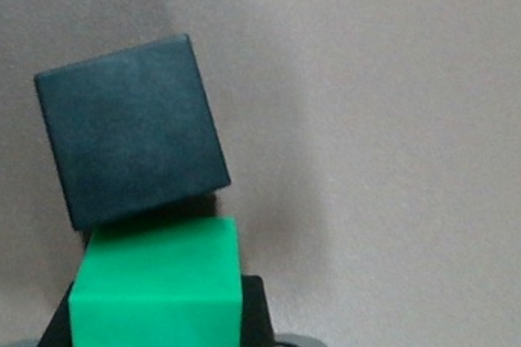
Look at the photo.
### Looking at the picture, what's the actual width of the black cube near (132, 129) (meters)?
0.03 m wide.

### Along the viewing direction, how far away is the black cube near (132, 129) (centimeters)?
It's roughly 13 cm from the lens.

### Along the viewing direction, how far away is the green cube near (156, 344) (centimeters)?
Roughly 12 cm.

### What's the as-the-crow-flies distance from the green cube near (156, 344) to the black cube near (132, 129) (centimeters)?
I get 5 cm.

